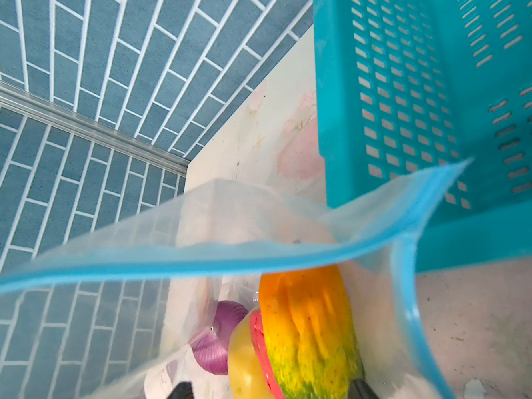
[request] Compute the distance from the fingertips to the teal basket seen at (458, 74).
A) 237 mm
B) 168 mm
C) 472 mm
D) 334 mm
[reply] A
